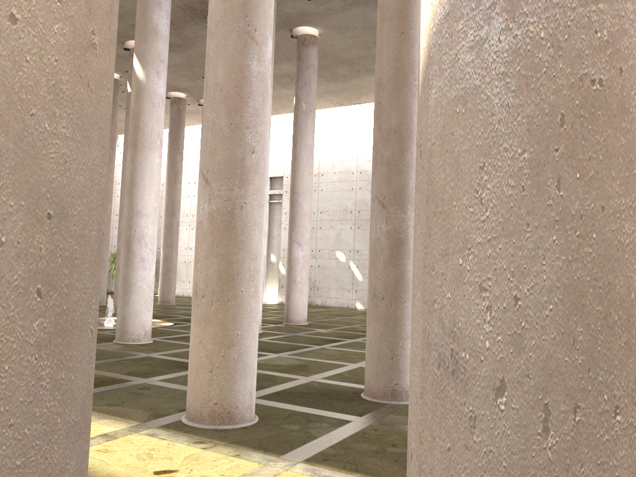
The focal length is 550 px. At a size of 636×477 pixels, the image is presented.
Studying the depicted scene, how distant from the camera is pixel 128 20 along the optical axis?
64.3 ft

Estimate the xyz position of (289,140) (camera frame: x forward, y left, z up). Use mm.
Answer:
(31898, 1637, 5665)

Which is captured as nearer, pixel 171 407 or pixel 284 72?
pixel 171 407

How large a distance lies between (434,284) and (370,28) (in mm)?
19378

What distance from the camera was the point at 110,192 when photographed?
980 inches

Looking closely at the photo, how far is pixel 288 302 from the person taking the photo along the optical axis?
1911 cm

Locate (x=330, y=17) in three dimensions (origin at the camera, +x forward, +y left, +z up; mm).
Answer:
(18792, -413, 7533)

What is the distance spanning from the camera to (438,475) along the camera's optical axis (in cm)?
166

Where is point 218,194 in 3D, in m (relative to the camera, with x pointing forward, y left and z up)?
(6.27, 1.13, 0.50)

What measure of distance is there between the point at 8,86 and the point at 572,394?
1.93m

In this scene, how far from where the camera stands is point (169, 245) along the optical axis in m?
26.9

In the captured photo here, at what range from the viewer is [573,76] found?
154cm

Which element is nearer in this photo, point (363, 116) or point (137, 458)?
point (137, 458)

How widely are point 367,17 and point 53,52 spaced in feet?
60.1

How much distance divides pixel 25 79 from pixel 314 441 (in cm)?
483

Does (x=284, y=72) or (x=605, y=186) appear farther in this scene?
(x=284, y=72)

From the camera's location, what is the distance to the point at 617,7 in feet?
5.12

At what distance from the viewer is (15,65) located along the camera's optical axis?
5.86ft

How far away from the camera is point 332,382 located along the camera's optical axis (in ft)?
29.4

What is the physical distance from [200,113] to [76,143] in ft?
99.2

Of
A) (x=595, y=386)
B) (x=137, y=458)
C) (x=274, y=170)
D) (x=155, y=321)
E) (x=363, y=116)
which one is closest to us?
(x=595, y=386)

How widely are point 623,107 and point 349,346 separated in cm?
1252

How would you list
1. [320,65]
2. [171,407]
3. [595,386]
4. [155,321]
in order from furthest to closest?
[320,65] → [155,321] → [171,407] → [595,386]
